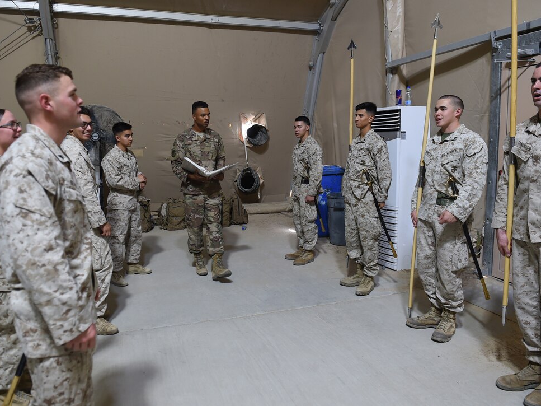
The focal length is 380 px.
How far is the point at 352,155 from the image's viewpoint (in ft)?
11.9

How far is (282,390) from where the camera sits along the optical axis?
2121mm

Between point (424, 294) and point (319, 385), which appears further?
point (424, 294)

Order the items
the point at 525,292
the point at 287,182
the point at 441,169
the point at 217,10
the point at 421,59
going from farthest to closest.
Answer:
the point at 287,182, the point at 217,10, the point at 421,59, the point at 441,169, the point at 525,292

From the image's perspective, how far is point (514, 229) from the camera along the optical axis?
217 centimetres

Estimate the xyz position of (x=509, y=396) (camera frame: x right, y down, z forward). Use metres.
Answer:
(1.28, 1.03, 2.07)

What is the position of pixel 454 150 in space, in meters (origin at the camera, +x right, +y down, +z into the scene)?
(1.23, -0.35, 2.60)

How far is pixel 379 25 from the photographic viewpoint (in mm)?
5227

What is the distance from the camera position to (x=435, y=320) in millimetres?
2821

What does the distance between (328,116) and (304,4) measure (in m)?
1.83

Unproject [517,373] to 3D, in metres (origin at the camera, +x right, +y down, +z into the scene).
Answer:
(1.38, 0.95, 2.17)

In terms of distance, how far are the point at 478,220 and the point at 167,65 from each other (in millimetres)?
4982

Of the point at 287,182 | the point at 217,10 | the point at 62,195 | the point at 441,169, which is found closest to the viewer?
the point at 62,195

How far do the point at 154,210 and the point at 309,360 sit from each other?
476 cm

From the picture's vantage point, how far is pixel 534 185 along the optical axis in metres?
2.07

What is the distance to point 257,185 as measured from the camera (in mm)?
7001

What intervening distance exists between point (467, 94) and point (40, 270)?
13.3ft

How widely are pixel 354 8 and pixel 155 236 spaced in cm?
454

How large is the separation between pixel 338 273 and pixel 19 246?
3340 mm

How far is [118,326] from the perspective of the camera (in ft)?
9.44

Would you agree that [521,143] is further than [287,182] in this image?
No

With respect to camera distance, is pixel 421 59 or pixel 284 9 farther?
pixel 284 9

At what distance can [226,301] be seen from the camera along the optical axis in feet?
11.0
